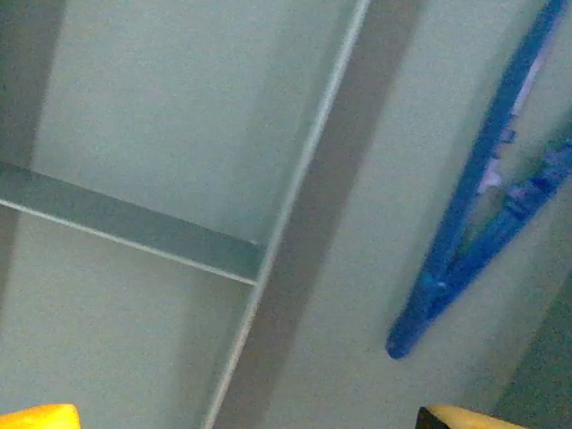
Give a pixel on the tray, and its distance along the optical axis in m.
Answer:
[151,75], 0.112 m

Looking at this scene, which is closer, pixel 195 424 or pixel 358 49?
pixel 358 49

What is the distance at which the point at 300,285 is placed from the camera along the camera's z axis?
0.415 ft

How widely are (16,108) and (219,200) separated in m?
0.051

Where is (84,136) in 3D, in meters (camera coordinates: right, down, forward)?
(-0.046, -0.018, 0.114)

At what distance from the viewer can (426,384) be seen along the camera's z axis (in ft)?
0.440

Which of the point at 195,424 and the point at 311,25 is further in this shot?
the point at 195,424

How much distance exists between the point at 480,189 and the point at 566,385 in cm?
4.8

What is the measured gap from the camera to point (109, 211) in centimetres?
10.9

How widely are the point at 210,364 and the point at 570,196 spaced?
9.6 centimetres

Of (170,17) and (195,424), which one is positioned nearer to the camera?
(170,17)

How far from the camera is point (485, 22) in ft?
0.375

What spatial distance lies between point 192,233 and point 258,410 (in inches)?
2.12

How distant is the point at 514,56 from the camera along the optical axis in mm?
116

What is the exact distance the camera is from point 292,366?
0.431ft

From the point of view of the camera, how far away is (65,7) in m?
0.107

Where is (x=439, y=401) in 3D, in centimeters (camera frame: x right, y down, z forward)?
(4.0, 4.9, 13.6)

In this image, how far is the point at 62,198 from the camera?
0.106 metres
